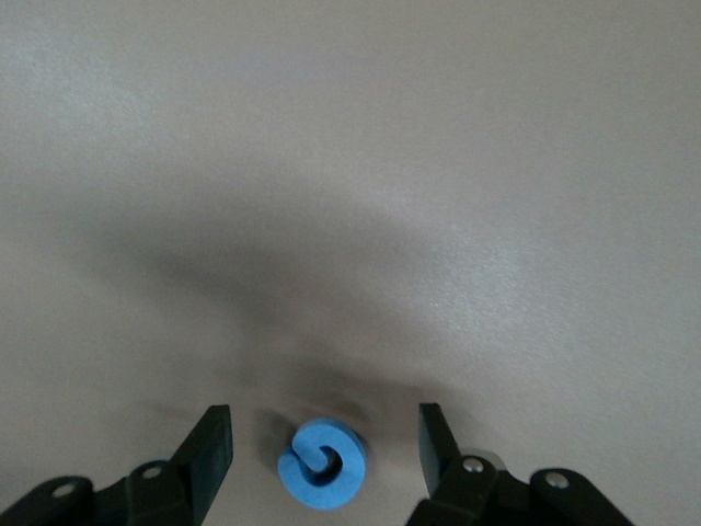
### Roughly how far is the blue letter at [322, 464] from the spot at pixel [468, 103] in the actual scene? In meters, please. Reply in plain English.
approx 0.146m

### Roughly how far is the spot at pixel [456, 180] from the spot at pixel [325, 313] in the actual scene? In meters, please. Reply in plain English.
approx 0.071m

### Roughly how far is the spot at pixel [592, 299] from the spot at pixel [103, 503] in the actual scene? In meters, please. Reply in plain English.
approx 0.168m

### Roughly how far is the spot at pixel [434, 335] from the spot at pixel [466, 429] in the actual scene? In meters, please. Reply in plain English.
approx 0.038m

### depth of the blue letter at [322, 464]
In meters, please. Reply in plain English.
About 0.157m.

